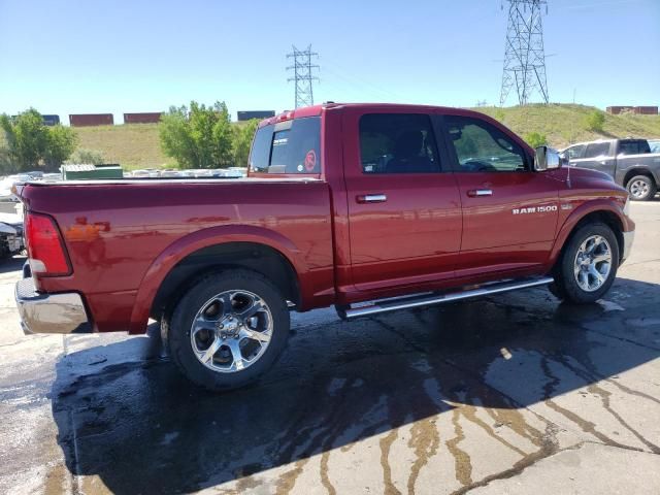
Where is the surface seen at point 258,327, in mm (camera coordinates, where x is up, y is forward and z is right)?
(-590, 3807, -529)

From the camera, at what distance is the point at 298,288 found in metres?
3.88

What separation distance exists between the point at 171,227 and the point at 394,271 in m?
1.80

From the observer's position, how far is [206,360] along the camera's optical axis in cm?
359

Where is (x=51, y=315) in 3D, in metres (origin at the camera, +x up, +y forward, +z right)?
(-0.41, 3.15, -1.70)

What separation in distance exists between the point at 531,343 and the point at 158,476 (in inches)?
125

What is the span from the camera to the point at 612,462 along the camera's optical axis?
2.72 meters

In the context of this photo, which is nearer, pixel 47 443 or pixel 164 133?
pixel 47 443

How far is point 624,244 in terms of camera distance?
18.1 feet

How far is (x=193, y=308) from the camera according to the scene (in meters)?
3.47

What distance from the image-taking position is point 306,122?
4328 mm

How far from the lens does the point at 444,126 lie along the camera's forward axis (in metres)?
4.48

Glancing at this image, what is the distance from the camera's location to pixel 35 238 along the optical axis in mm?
3041

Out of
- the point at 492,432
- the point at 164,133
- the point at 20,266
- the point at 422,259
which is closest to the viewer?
the point at 492,432

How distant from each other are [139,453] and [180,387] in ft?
2.85

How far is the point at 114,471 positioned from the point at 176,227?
1461 mm

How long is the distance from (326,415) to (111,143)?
74205 millimetres

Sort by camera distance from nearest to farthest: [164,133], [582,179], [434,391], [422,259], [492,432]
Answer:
[492,432] < [434,391] < [422,259] < [582,179] < [164,133]

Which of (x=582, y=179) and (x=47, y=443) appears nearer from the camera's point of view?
(x=47, y=443)

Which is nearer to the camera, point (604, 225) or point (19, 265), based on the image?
point (604, 225)

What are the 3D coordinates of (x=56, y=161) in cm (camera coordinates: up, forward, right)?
(806, 4825, -2563)

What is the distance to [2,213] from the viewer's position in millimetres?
9492

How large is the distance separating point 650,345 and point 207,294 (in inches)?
143
